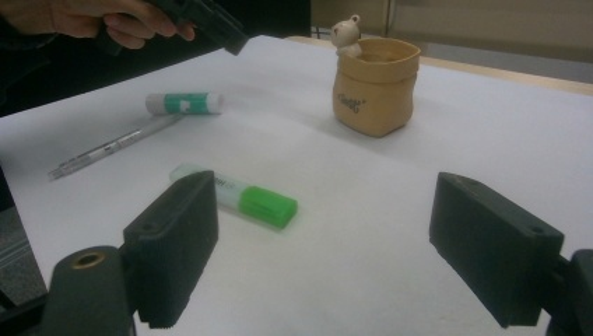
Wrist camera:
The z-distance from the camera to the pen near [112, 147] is 32 cm.
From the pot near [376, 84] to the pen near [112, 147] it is 28 cm.
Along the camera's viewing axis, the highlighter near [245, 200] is 23 cm out.
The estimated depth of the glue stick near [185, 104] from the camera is 37 cm.
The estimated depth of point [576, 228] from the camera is 21 cm.
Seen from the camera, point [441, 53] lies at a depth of 155 cm.
